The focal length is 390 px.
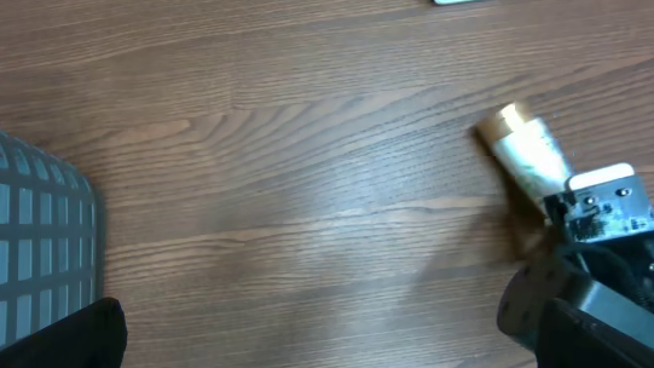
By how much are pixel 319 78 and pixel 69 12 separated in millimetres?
282

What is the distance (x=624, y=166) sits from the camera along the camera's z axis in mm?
278

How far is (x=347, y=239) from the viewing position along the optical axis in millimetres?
399

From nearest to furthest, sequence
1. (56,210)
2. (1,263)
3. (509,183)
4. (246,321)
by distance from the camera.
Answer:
(1,263) < (56,210) < (246,321) < (509,183)

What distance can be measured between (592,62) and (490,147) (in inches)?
6.37

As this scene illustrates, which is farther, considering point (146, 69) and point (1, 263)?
point (146, 69)

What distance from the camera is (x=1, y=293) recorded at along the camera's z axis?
9.03 inches

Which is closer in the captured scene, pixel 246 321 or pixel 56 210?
pixel 56 210

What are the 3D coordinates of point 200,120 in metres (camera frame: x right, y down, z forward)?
(-0.133, -0.067, 0.409)

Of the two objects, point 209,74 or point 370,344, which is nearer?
point 370,344

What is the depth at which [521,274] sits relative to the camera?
256 mm

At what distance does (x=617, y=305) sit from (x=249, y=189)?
310mm

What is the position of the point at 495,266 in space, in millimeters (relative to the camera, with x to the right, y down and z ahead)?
(171, 84, 401)

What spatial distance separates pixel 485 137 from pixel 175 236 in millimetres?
333

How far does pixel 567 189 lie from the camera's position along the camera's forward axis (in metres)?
0.295

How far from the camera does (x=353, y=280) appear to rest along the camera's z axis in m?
0.394

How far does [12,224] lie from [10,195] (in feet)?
0.060

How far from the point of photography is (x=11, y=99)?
40.6 cm

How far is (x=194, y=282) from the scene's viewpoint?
38.9cm

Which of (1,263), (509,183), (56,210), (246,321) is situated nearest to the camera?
(1,263)

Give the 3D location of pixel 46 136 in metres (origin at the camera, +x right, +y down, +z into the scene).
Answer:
(-0.292, -0.050, 0.402)

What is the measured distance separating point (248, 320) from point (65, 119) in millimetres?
282

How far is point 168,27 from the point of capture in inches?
16.57
